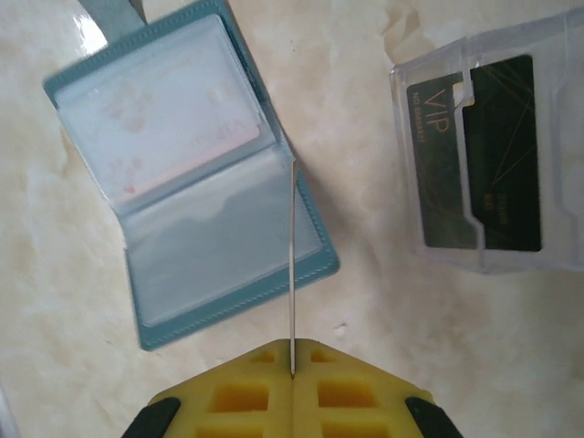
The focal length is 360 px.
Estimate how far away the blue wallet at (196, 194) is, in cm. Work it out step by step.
Real size ≈ 14.9 cm
Edge pixels: (135, 32), (240, 311)
Apparent size = sqrt((240 - 135)^2 + (311 - 32)^2) = 298 px
Depth = focal length * real size / apparent size = 360 * 14.9 / 298 = 18.0 cm
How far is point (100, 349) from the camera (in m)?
0.219
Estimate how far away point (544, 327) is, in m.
0.217
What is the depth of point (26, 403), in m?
0.226
